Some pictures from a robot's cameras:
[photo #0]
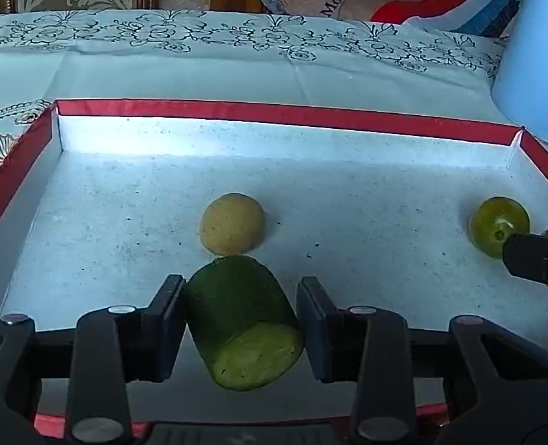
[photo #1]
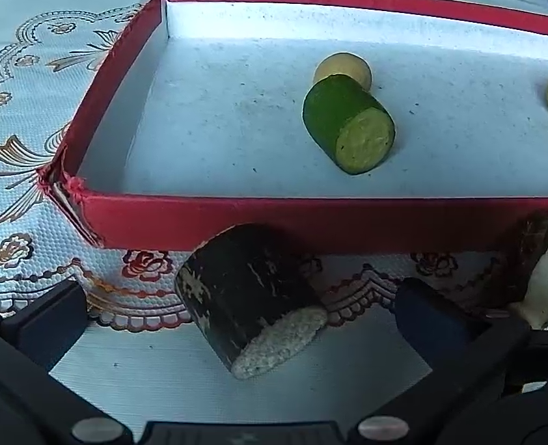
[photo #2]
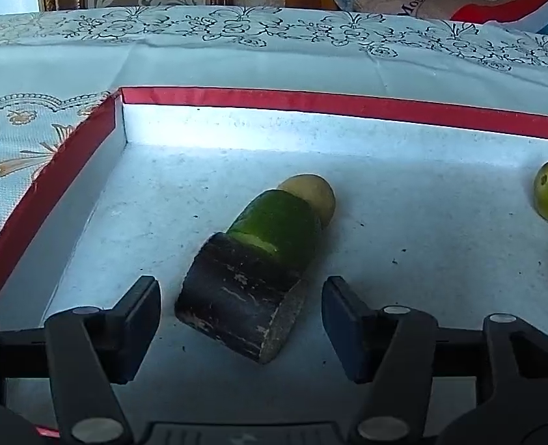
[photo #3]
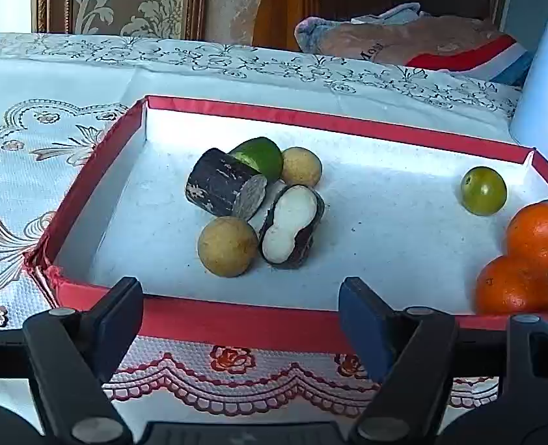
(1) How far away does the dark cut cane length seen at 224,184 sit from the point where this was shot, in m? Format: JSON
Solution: {"result_m": 0.256}
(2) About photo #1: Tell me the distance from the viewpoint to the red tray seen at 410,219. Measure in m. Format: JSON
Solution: {"result_m": 0.157}
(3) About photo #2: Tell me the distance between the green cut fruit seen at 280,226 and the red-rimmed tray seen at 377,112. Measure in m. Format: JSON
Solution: {"result_m": 0.117}
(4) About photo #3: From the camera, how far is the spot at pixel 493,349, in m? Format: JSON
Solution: {"result_m": 0.092}
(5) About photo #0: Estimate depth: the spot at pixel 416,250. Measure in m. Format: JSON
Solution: {"result_m": 0.250}
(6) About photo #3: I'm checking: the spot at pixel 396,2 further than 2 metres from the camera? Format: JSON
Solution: {"result": false}
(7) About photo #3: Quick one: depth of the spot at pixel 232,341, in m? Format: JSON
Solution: {"result_m": 0.192}
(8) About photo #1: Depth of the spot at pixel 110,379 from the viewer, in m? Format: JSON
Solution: {"result_m": 0.137}
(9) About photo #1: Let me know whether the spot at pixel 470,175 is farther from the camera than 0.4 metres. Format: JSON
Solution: {"result": false}
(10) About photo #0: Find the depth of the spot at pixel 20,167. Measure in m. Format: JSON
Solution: {"result_m": 0.221}
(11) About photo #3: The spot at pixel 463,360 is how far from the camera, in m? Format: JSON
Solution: {"result_m": 0.093}
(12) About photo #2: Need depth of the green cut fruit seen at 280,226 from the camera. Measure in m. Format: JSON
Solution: {"result_m": 0.176}
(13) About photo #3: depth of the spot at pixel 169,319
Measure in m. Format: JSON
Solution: {"result_m": 0.180}
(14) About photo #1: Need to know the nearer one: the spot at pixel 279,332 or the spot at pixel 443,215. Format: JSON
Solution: {"result": "spot at pixel 279,332"}
